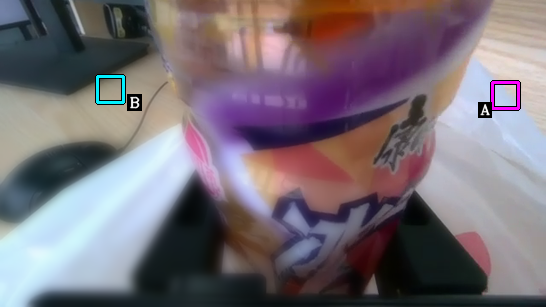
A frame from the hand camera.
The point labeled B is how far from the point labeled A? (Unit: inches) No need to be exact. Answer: 16 in.
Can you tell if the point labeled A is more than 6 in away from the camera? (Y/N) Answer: Y.
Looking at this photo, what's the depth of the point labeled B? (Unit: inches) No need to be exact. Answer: 13 in.
